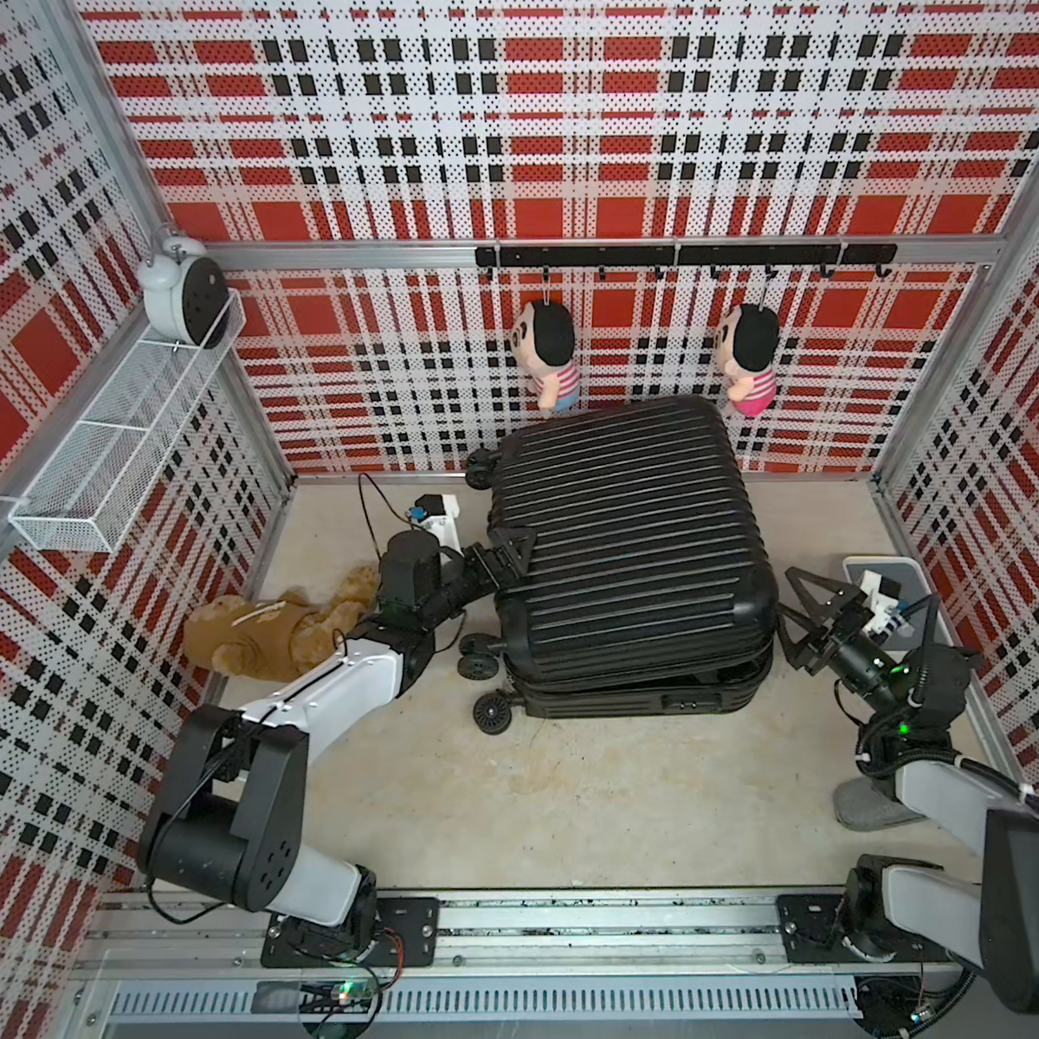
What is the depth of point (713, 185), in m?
0.864
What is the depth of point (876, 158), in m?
0.838
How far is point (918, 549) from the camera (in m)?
1.180
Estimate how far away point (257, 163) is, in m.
0.837
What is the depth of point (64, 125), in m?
0.739
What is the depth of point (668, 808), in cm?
85.0
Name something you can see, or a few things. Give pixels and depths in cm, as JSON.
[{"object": "aluminium base rail", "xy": [479, 965], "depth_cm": 73.9}, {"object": "white alarm clock", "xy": [187, 296], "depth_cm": 80.3}, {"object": "white wire mesh shelf", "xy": [93, 489], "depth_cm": 70.4}]
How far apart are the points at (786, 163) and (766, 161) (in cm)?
2.7
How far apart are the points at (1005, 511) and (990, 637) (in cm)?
19.9
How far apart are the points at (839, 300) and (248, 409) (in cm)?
100.6
